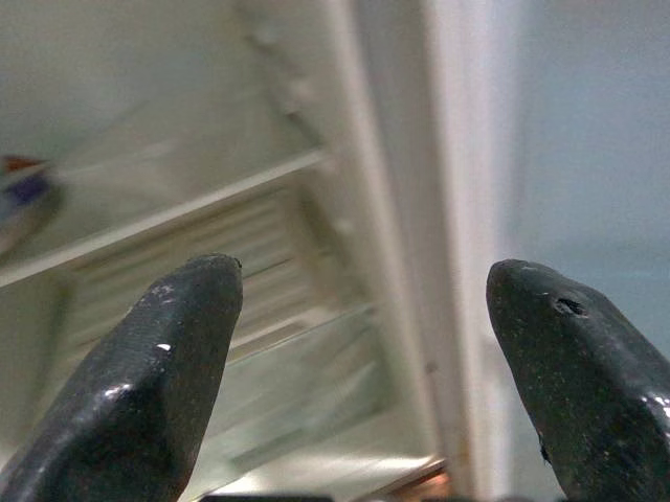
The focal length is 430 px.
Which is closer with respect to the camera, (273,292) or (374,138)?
(374,138)

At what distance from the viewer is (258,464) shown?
1.904ft

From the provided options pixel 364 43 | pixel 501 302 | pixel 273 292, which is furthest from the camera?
pixel 273 292

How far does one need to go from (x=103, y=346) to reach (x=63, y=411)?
0.42 inches

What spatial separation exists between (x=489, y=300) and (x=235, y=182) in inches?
11.17

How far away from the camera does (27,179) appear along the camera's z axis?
0.383 metres

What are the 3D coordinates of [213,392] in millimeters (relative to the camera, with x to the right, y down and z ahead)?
(-25, 28, 84)

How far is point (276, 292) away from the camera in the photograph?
0.465m

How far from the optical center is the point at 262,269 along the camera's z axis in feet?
1.634

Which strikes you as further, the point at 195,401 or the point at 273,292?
the point at 273,292

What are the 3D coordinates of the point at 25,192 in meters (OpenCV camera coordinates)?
(-0.276, -0.053, 0.367)

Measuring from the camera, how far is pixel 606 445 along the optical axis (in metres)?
0.062

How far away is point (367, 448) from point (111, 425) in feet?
1.886

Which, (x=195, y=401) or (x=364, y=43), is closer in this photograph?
(x=195, y=401)

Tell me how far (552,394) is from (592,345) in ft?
0.046

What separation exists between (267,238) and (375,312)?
0.178 metres

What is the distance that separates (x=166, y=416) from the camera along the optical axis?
0.062 meters

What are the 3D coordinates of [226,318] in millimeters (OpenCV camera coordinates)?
(-24, 14, 90)

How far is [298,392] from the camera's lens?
20.50 inches

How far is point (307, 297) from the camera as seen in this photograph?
1.470 feet

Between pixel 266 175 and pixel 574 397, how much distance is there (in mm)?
310

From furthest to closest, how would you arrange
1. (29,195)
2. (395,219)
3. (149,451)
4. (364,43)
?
(29,195) → (395,219) → (364,43) → (149,451)

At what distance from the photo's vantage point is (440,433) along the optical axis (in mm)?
472
